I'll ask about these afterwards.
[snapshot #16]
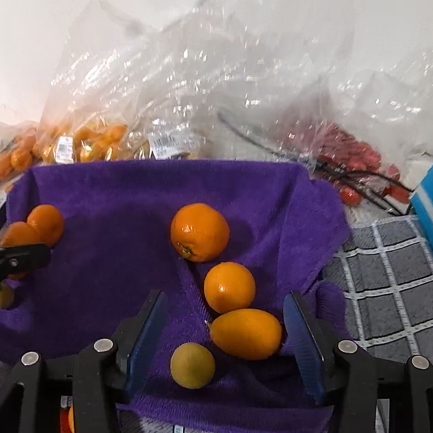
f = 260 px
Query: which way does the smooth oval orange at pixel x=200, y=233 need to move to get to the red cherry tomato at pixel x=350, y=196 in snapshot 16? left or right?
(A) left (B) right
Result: B
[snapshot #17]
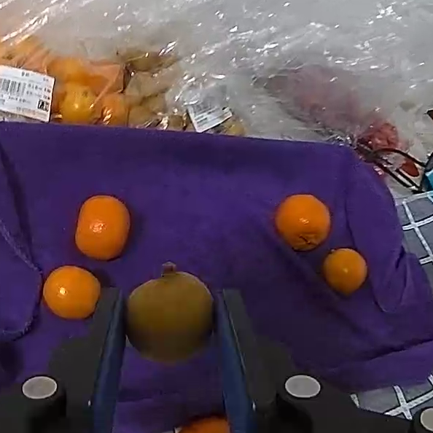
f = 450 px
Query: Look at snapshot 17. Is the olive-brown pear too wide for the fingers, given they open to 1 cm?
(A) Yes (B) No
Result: A
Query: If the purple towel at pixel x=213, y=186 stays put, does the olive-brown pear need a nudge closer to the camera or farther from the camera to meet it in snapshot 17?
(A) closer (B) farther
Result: B
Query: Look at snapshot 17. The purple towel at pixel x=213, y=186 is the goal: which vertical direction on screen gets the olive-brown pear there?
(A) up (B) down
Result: A
